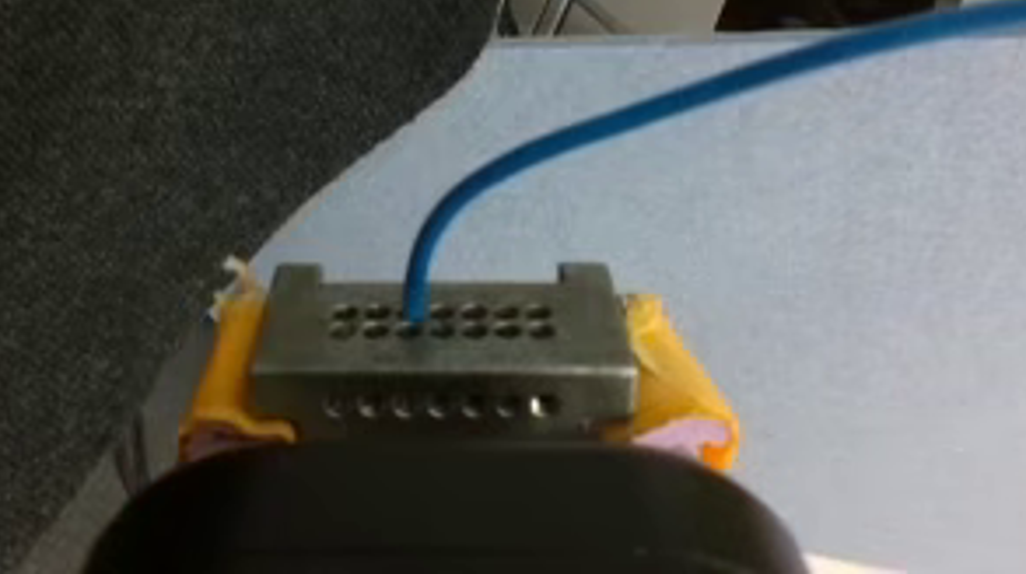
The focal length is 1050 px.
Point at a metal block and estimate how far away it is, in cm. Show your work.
Position in the image: (513, 369)
Edges: (257, 349), (628, 349)
Size in pixels = 628 - 257 = 371 px
Real size ≈ 4.0 cm
Distance = focal length · real size / size in pixels = 1050 · 4.0 / 371 = 11.3 cm
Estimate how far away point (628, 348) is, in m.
0.113
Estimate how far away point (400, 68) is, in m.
0.460
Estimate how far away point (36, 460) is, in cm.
42.8
